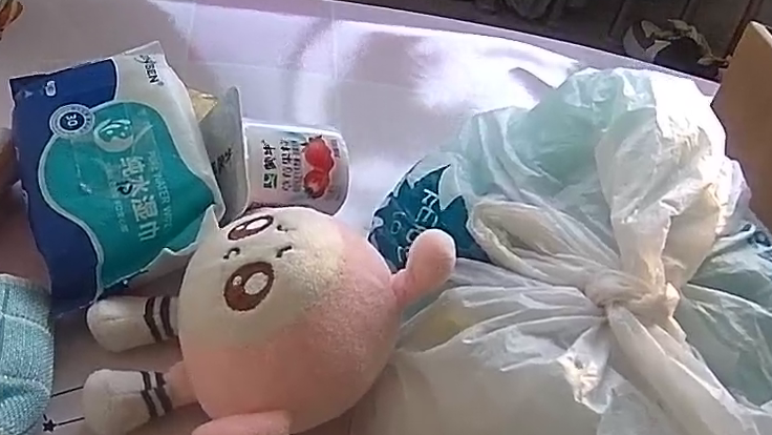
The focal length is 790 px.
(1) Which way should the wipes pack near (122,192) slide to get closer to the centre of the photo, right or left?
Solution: right
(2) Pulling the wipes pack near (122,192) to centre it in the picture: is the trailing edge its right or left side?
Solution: left
